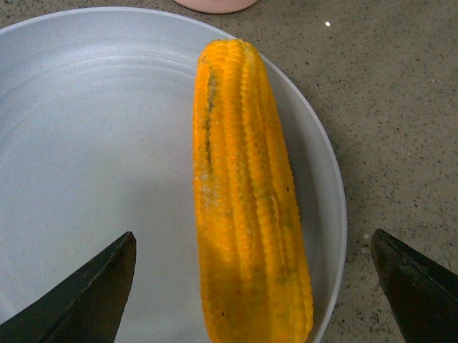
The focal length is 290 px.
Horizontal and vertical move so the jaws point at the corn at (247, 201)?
Left 0.0 cm, up 0.1 cm.
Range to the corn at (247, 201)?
11.8 cm.
